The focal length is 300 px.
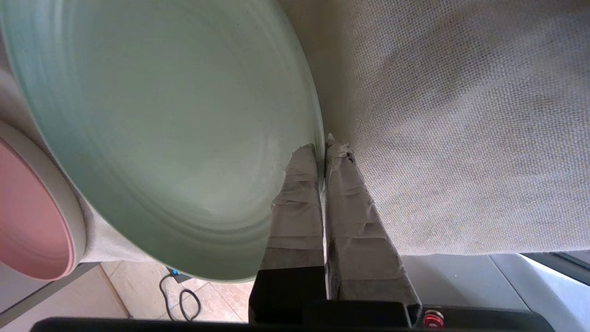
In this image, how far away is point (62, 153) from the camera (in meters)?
0.187

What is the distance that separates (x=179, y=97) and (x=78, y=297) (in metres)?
1.704

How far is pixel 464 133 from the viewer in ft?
0.352

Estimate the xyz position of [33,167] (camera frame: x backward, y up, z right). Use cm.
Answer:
(-24.3, 0.0, -22.1)

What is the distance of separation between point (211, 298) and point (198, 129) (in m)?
1.214

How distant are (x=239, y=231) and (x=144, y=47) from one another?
0.412 ft

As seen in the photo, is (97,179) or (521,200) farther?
(97,179)

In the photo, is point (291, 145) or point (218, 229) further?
point (218, 229)

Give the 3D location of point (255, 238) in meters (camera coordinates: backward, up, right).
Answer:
(-0.191, -0.046, -0.028)

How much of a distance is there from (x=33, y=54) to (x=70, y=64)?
0.017 m

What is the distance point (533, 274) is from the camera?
0.335 metres

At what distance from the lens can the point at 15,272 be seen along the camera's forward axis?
1.215 feet

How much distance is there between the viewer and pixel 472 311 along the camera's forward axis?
396 mm

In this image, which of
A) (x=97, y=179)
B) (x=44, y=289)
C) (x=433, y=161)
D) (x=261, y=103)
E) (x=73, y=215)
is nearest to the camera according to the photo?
(x=433, y=161)

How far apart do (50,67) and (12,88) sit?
10.1cm

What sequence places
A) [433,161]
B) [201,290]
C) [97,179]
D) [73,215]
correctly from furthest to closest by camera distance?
1. [201,290]
2. [73,215]
3. [97,179]
4. [433,161]

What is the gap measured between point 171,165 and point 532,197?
7.85 inches

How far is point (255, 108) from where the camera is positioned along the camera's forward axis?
0.511ft

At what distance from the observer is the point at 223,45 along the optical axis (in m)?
0.144

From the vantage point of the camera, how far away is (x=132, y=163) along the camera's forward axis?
20.5 cm

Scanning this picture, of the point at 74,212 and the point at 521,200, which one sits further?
the point at 74,212

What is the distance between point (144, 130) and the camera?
194 mm

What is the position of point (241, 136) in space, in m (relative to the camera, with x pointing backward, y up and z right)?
(-0.170, 0.018, -0.032)
